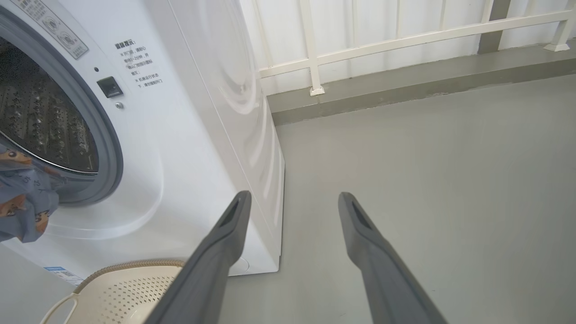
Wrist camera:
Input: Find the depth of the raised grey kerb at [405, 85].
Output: 96.4 cm.
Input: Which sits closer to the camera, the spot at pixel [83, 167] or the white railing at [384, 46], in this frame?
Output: The spot at pixel [83, 167].
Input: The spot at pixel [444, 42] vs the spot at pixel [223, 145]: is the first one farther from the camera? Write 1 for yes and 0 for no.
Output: 1
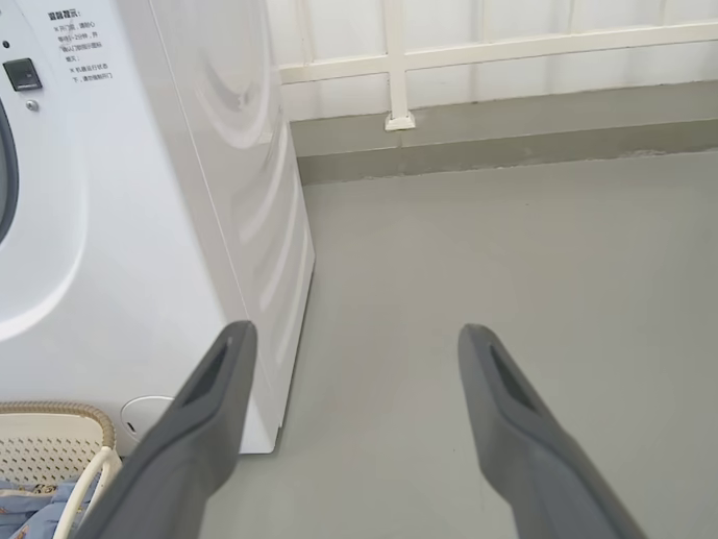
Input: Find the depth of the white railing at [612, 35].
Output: 107.5 cm.
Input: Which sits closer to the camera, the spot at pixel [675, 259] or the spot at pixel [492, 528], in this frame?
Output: The spot at pixel [492, 528].
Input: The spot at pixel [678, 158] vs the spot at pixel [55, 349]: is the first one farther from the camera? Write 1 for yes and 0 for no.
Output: 1
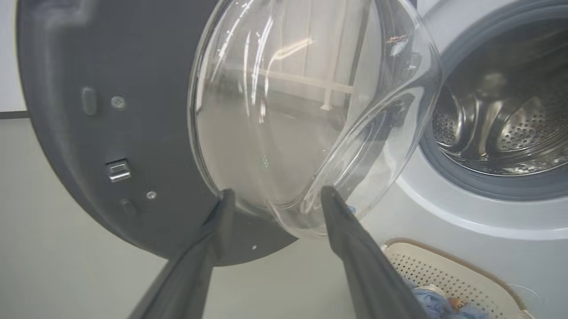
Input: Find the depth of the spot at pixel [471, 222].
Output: 44.7 cm.
